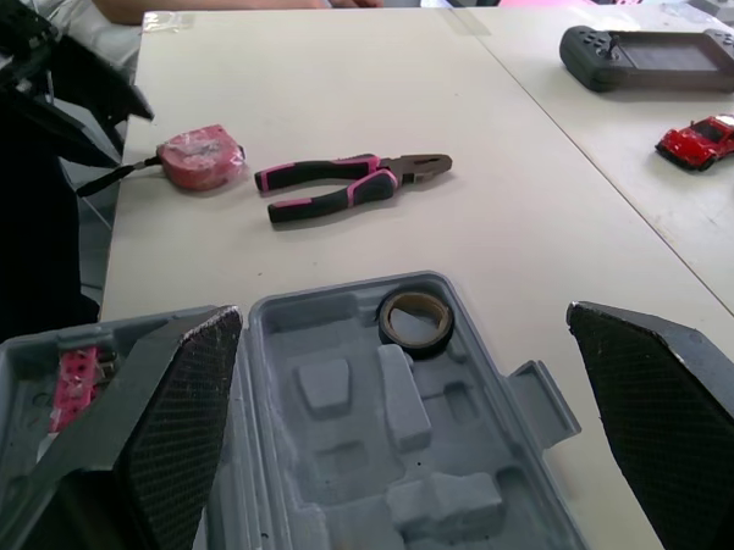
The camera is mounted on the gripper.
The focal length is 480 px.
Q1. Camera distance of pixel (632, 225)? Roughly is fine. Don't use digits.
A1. fourteen inches

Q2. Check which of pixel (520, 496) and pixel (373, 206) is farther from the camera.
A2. pixel (373, 206)

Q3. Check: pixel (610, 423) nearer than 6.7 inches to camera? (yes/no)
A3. yes

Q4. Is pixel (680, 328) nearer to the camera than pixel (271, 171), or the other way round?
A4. pixel (680, 328)

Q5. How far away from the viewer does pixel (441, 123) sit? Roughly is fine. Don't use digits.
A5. seventeen inches

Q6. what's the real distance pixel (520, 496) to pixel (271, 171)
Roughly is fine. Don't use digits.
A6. eleven inches

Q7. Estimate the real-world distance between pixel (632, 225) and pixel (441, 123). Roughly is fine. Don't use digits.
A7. seven inches

